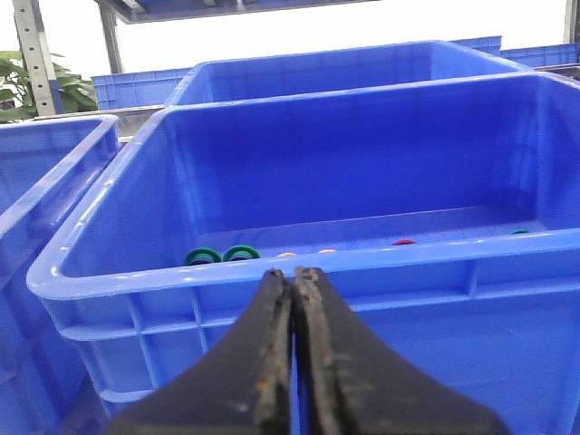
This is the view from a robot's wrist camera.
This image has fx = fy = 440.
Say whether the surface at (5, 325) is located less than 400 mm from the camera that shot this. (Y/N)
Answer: Y
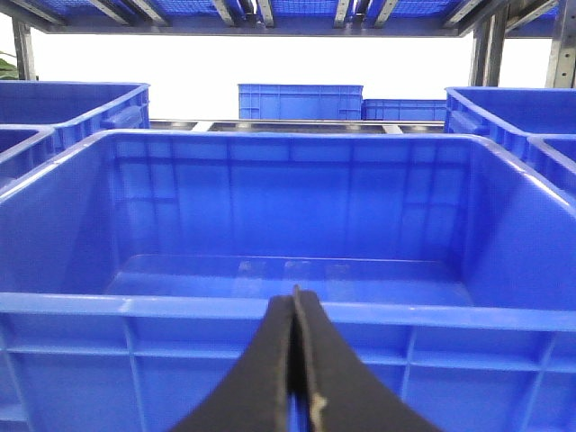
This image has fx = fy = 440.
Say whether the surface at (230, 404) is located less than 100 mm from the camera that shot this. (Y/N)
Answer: Y
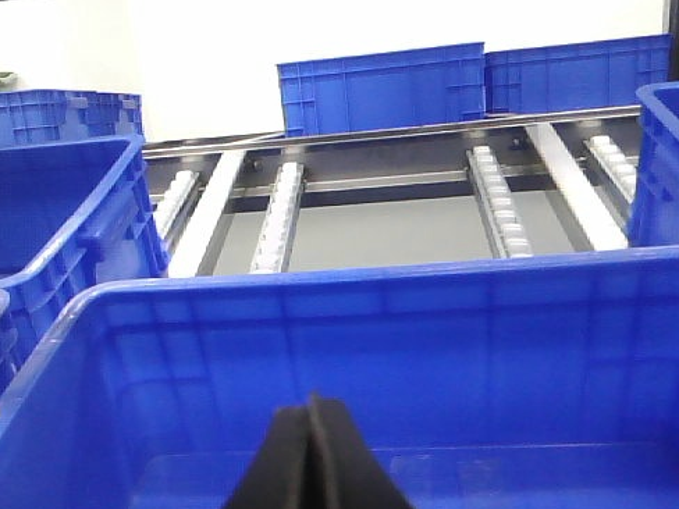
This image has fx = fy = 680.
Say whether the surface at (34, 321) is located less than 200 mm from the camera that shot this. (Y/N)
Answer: N
